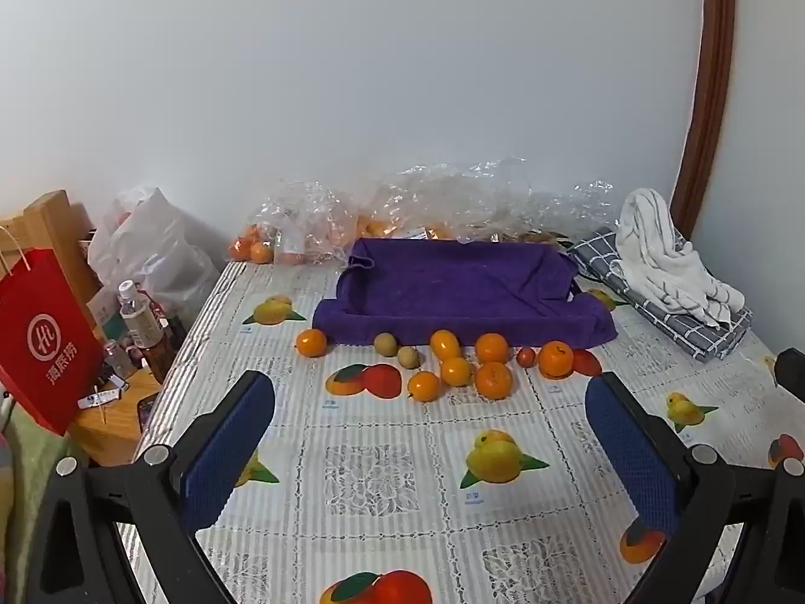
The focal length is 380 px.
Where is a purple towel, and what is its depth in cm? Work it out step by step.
Location: (461, 293)
Edge pixels: (336, 291), (588, 294)
Size in pixels = √((588 - 336)² + (294 - 291)²) = 252 px
Actual size ≈ 34.8 cm
Depth = focal length · actual size / size in pixels = 380 · 34.8 / 252 = 52.5 cm
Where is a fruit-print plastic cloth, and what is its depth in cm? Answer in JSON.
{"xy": [388, 461], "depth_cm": 30.8}
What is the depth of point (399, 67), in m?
0.567
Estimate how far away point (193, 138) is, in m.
0.576
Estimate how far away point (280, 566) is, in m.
0.206
